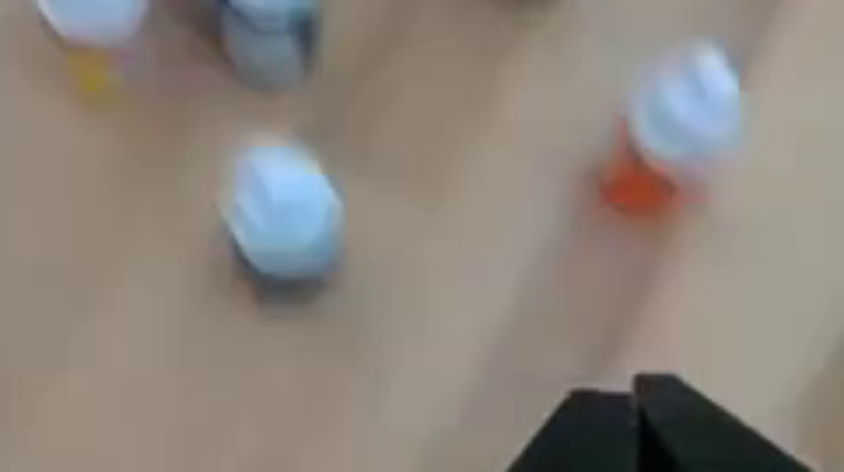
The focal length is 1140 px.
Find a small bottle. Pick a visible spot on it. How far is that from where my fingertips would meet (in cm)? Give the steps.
Where the fingertips would meet: at (632, 418), depth ≈ 10.9 cm
Small bottle: at (681, 117), depth ≈ 19.3 cm
Forward = object depth - fingertip depth = 19.3 - 10.9 = 8.4 cm
Right of the fingertips ≈ 1.7 cm
Down from the fingertips ≈ -3.7 cm
Distance = √(forward² + right² + down²) = √(8.4² + 1.7² + (-3.7)²) = 9.3 cm
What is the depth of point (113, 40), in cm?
19.5
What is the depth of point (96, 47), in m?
0.196
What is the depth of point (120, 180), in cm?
21.3
